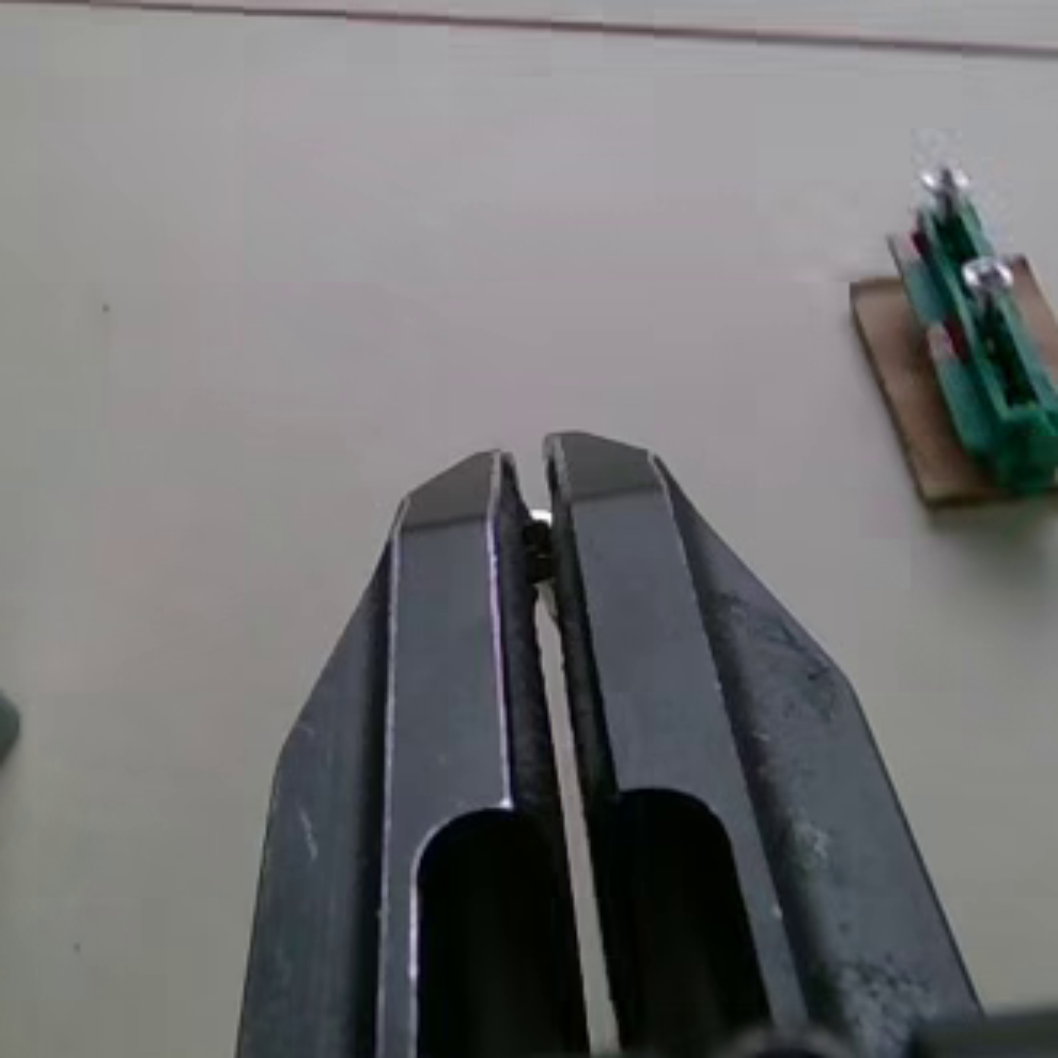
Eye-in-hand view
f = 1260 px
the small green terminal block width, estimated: 0.5 inches
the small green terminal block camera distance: 6.3 inches
